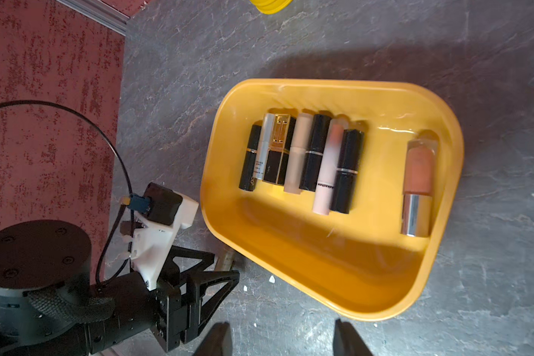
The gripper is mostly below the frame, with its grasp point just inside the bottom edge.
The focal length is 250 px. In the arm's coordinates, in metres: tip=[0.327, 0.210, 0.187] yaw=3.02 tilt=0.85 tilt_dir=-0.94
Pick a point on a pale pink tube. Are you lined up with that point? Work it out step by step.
Pale pink tube: pixel (327, 171)
Where the gripper would land if lowered straight down: (395, 273)
Gap right in the image ≈ -0.056 m
Gap up in the image ≈ 0.091 m
Image right, in the arm's axes = (cos(yaw), sin(yaw)) = (cos(3.02), sin(3.02)) = (-0.993, 0.121)
Image up, in the arm's axes = (-sin(yaw), cos(yaw)) = (-0.121, -0.993)
Move = gap right · image right + gap up · image up = -0.056 · (-0.993, 0.121) + 0.091 · (-0.121, -0.993) = (0.045, -0.097) m
Target = tip + move = (0.327, 0.210) + (0.045, -0.097) = (0.372, 0.113) m
Length of the move = √(0.045² + (-0.097)²) = 0.107 m
Lined up (within 0.02 m)? 0.107 ≥ 0.02, so no
